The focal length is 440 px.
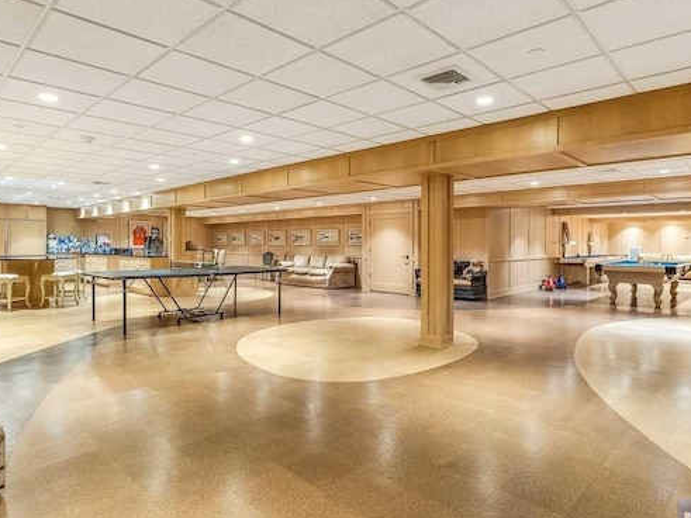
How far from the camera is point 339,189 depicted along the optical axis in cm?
739

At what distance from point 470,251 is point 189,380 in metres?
8.76

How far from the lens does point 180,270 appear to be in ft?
24.9

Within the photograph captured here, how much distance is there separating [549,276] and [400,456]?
12866 mm

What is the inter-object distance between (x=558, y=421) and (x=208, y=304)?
7.94m

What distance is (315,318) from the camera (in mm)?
8061

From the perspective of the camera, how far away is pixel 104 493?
2415 millimetres

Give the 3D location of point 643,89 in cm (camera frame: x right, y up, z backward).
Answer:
(252, 144, -371)

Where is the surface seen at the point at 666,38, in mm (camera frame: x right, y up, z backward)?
(2054, 1413, -2808)

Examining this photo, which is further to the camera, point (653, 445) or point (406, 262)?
point (406, 262)

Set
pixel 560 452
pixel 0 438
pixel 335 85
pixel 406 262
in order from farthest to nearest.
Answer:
pixel 406 262, pixel 335 85, pixel 560 452, pixel 0 438

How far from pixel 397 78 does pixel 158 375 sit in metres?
3.69

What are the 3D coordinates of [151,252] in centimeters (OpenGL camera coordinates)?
(-524, 18, -1175)

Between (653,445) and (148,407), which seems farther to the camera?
(148,407)

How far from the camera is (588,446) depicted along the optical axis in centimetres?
303

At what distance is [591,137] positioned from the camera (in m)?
4.12

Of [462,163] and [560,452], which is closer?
[560,452]

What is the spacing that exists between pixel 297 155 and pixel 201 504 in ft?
16.1

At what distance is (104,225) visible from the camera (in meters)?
17.1

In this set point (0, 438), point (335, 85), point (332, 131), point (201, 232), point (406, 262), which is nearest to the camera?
point (0, 438)

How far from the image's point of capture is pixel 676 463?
111 inches

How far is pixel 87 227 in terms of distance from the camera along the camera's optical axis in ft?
54.6

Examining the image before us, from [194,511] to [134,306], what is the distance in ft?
26.7
